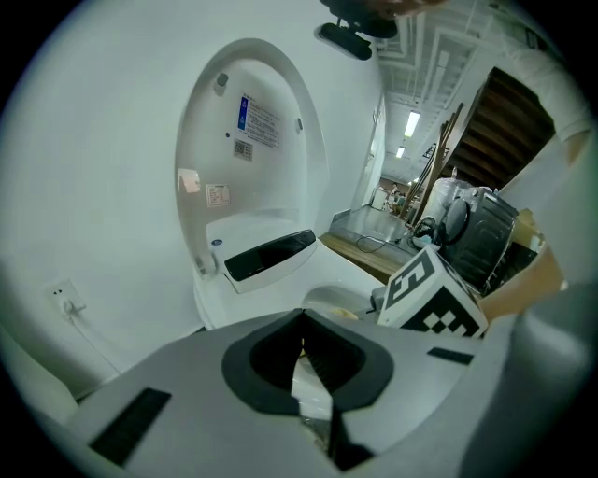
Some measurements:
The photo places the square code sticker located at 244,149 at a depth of 0.258 m.
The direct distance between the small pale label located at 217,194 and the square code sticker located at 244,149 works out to 0.116 m.
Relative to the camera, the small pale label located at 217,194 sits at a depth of 0.233 m.
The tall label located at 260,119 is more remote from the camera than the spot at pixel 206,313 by 0.061 m.
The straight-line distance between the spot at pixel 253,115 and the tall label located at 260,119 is 0.021 m.
